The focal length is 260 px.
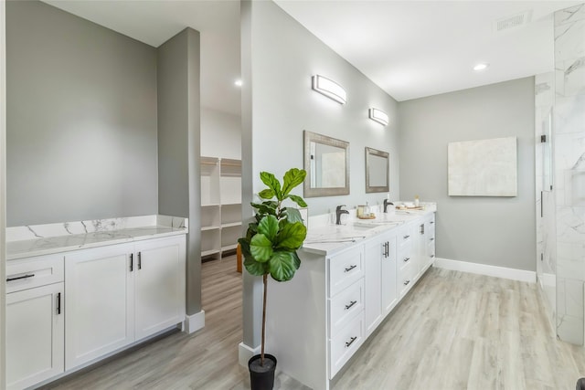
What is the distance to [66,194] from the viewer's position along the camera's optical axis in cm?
214

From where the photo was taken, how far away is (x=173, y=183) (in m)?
2.52

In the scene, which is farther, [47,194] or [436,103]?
[436,103]

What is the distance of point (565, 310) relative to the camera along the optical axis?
7.20 feet

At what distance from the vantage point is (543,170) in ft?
10.6

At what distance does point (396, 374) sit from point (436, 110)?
3817mm

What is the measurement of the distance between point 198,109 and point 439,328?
303 cm

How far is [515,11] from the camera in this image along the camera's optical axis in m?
2.20

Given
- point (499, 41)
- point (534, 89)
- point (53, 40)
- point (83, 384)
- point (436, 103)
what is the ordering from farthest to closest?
point (436, 103) > point (534, 89) > point (499, 41) > point (53, 40) > point (83, 384)

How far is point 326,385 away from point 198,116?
7.77ft

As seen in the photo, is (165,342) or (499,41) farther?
(499,41)

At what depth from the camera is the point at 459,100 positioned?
3.96 meters

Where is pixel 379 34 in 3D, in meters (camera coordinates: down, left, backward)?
(-1.54, -0.84, -2.51)

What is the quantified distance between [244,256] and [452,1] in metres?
2.53

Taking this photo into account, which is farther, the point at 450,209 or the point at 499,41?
the point at 450,209

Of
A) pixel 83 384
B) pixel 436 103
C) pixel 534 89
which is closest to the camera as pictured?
pixel 83 384

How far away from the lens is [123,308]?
2010 millimetres

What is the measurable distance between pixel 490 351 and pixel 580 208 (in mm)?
1369

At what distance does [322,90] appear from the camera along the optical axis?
2.53m

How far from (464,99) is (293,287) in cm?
394

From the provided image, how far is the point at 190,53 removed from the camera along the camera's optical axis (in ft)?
7.86

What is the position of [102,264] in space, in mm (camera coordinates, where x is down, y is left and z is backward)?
(506, 1380, -1907)

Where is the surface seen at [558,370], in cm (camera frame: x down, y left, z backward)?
(124, -189, -186)
